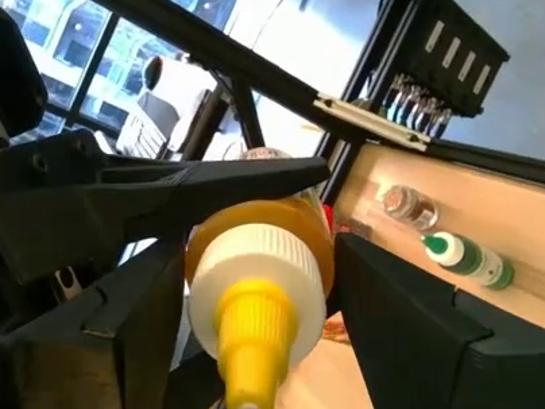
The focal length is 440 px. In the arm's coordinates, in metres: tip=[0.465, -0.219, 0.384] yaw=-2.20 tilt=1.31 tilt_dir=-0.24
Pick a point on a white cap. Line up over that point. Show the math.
White cap: at (258, 251)
Where the gripper would land: (258, 250)
Offset right in the picture ≈ 0.018 m
Offset up in the picture ≈ -0.016 m
Picture right, in the arm's axes = (cos(yaw), sin(yaw)) = (cos(-2.20), sin(-2.20)) = (-0.589, -0.808)
Picture up, in the arm's axes = (-sin(yaw), cos(yaw)) = (0.808, -0.589)
Move = offset right × picture right + offset up × picture up = 0.018 × (-0.589, -0.808) + (-0.016) × (0.808, -0.589) = (-0.024, -0.005) m
Target = tip + move = (0.465, -0.219) + (-0.024, -0.005) = (0.441, -0.224) m
Distance to move = √((-0.024)² + (-0.005)²) = 0.025 m
Lined up to begin with (within 0.02 m)? 0.025 ≥ 0.02, so no
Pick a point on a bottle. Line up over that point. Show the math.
Bottle: at (452, 250)
Where the gripper would land: (258, 250)
Offset right in the picture ≈ -0.075 m, ignoring height (the point only appears right of the landing spot because of the viewpoint)
Offset up in the picture ≈ 0.149 m
Picture right, in the arm's axes = (cos(yaw), sin(yaw)) = (cos(-2.20), sin(-2.20)) = (-0.589, -0.808)
Picture up, in the arm's axes = (-sin(yaw), cos(yaw)) = (0.808, -0.589)
Move = offset right × picture right + offset up × picture up = -0.075 × (-0.589, -0.808) + 0.149 × (0.808, -0.589) = (0.165, -0.027) m
Target = tip + move = (0.465, -0.219) + (0.165, -0.027) = (0.630, -0.246) m
Distance to move = √(0.165² + (-0.027)²) = 0.167 m
Lined up to begin with (within 0.02 m)? 0.167 ≥ 0.02, so no
